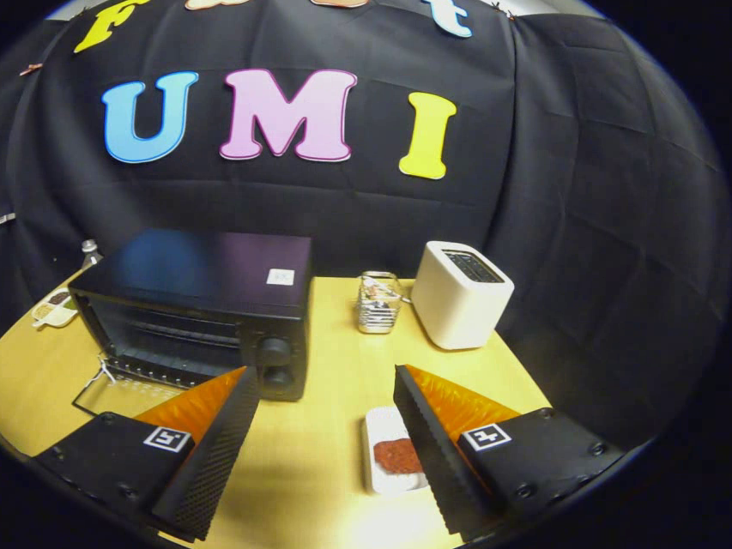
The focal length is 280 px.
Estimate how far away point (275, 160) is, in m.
0.71
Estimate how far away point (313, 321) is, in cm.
53.7
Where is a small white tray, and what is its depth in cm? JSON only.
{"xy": [379, 431], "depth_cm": 26.9}
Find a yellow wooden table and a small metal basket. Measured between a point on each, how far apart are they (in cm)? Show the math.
Yellow wooden table: pixel (326, 341), depth ≈ 47.6 cm
Small metal basket: pixel (379, 303), depth ≈ 50.1 cm
Gap across the image ≈ 12.3 cm
Depth gap = 50.1 − 47.6 = 2.5 cm
Straight-line distance = √(gap across the image² + depth gap²) = √(12.3² + 2.5²) = 12.6 cm
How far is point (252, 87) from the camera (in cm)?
60.9
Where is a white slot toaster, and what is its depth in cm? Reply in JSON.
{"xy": [462, 294], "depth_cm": 40.8}
